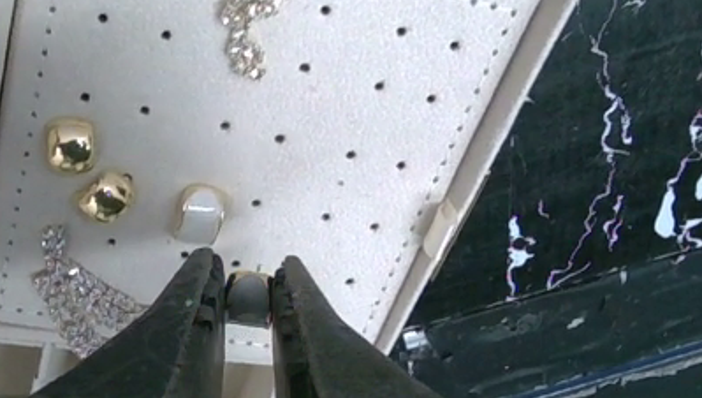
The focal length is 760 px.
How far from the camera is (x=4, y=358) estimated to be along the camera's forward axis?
17.0 cm

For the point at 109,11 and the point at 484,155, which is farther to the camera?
the point at 484,155

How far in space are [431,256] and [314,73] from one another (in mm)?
51

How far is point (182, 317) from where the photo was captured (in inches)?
4.05

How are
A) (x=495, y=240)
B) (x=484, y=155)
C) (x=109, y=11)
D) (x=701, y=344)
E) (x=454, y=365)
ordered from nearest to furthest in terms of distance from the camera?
(x=109, y=11) → (x=484, y=155) → (x=495, y=240) → (x=454, y=365) → (x=701, y=344)

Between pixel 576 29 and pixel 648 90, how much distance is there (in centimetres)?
4.3

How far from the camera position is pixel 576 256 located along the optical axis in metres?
0.323

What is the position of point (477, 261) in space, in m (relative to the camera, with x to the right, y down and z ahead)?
(0.048, 0.024, 0.307)

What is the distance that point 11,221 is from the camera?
15.1 centimetres

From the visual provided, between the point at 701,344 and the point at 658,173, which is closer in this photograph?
the point at 658,173

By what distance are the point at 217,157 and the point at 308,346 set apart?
0.230ft

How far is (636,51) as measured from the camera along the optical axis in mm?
271

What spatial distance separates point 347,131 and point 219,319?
6.0 cm

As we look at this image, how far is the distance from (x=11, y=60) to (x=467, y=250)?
0.204 m

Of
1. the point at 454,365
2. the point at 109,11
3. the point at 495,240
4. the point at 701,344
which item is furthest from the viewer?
the point at 701,344

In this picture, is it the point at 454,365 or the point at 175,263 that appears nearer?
the point at 175,263

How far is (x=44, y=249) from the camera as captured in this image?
156 millimetres

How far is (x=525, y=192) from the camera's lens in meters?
0.294

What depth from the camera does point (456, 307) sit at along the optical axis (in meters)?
0.319

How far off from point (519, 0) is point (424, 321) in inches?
7.40

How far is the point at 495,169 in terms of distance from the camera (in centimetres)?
28.4

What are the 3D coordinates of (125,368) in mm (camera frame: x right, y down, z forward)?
(-26, 19, 85)

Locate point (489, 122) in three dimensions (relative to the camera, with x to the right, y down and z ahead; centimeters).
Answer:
(2.9, -1.6, 16.5)
